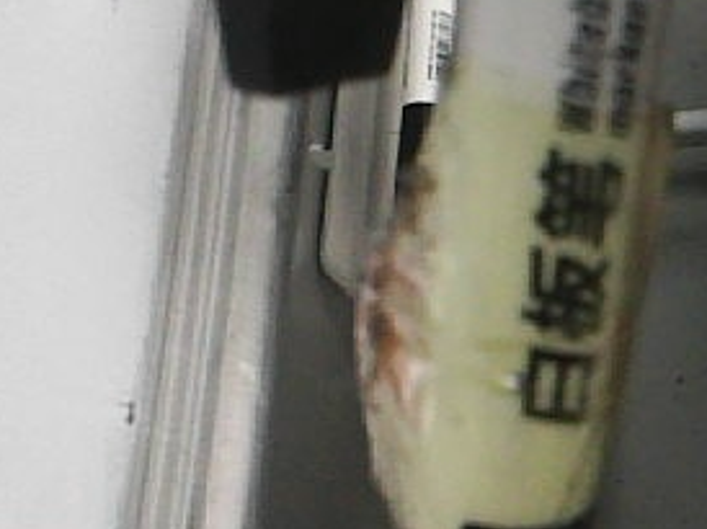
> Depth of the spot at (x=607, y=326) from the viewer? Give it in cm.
Approximately 8.8 cm.
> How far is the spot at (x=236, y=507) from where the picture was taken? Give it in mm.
Around 179 mm.
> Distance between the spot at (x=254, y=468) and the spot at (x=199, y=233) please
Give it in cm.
Straight line: 3.6 cm.
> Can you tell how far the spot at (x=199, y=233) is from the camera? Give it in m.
Around 0.193 m.
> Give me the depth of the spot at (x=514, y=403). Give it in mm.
Maybe 89 mm.
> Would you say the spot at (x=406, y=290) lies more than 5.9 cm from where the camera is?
Yep
